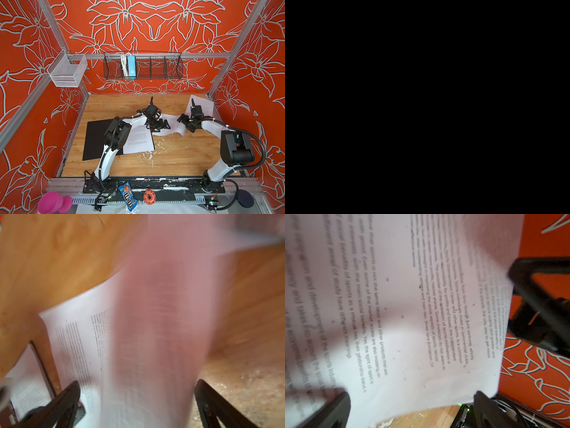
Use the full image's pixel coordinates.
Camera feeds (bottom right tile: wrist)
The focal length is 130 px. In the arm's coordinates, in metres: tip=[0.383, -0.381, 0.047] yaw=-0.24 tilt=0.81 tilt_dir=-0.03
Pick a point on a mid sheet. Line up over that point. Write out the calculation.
Mid sheet: at (402, 313)
Going straight down, the gripper lands at: (385, 380)
Gap right in the image ≈ 0.020 m
Gap up in the image ≈ 0.053 m
Image right, in the arm's axes = (cos(yaw), sin(yaw)) = (cos(-0.24), sin(-0.24)) = (0.971, -0.238)
Image up, in the arm's axes = (-sin(yaw), cos(yaw)) = (0.238, 0.971)
Move = gap right × image right + gap up × image up = 0.020 × (0.971, -0.238) + 0.053 × (0.238, 0.971) = (0.032, 0.047) m
Target = tip + move = (0.383, -0.381) + (0.032, 0.047) = (0.415, -0.334) m
Distance to move = √(0.032² + 0.047²) = 0.057 m
Lined up already (within 0.02 m)? 0.057 ≥ 0.02, so no
